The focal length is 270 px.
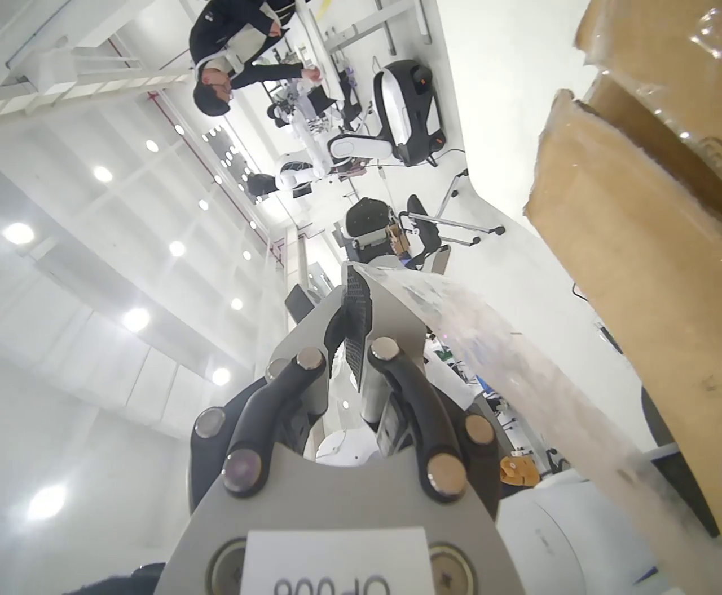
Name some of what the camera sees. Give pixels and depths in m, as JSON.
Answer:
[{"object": "box", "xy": [621, 225], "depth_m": 0.093}]

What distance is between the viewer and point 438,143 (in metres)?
1.900

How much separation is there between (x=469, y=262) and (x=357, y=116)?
2706 mm

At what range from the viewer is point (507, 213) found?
20.14 inches

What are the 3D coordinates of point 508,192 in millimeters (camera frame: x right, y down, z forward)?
(283, -171, 477)

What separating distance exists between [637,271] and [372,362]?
0.359 feet

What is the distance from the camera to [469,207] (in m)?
2.110

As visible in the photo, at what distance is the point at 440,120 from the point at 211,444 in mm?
2276

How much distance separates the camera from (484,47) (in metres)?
0.348

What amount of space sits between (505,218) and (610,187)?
1879 mm

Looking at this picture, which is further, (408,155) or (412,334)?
(408,155)

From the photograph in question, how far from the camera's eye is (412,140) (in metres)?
1.838

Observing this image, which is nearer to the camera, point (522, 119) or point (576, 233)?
point (576, 233)

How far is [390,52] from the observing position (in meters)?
2.033

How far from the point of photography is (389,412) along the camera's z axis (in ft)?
0.285

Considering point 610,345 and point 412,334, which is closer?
point 412,334

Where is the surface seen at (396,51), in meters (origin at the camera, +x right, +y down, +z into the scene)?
(0.349, -1.820, 1.989)

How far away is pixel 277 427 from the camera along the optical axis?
2.76 inches
